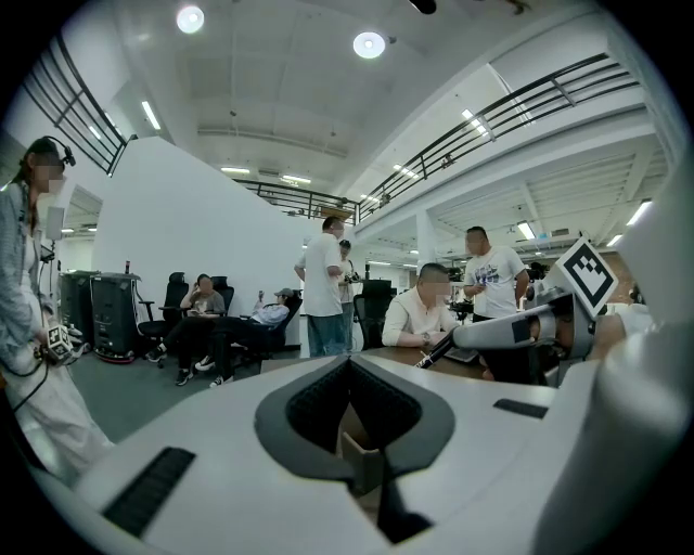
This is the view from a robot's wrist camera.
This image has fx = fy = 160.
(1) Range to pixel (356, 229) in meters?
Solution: Close to 4.43 m.
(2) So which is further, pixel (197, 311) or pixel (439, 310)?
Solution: Pixel (197, 311) is the farther one.
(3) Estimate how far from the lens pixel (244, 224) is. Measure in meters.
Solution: Maybe 2.16 m.
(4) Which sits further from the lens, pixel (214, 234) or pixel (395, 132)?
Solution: Pixel (395, 132) is the more distant one.
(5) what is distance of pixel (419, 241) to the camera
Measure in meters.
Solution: That's 2.52 m.
